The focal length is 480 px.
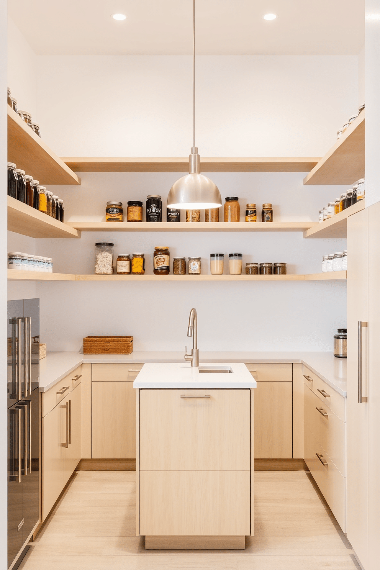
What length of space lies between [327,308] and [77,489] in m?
2.31

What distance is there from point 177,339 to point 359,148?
1977 millimetres

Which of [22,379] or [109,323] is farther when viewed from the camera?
[109,323]

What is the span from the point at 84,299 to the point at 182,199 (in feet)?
5.93

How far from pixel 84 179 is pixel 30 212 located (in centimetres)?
149

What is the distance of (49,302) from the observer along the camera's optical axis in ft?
12.8

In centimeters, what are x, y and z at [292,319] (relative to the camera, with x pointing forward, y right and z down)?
(391, 84, 28)

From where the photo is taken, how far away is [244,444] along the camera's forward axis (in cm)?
237

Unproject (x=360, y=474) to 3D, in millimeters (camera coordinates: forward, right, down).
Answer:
(2129, 759, 841)

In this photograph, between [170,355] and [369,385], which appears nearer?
[369,385]

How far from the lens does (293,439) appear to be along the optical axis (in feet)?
11.3

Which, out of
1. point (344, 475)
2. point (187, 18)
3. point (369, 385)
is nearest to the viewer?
point (369, 385)

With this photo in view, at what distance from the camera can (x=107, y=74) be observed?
152 inches

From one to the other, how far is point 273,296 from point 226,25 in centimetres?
204

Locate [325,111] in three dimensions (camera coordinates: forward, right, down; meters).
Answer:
(3.86, 1.09, -1.40)

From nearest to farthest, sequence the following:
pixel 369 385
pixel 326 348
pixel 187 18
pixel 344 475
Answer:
pixel 369 385 < pixel 344 475 < pixel 187 18 < pixel 326 348

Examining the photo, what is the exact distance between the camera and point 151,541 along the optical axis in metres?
2.44

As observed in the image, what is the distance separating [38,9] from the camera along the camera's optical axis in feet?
10.4

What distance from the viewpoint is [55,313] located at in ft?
12.8

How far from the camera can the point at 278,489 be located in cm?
319

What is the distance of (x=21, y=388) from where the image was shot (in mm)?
2154

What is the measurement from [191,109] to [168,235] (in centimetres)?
102

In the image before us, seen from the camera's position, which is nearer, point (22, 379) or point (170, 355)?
point (22, 379)
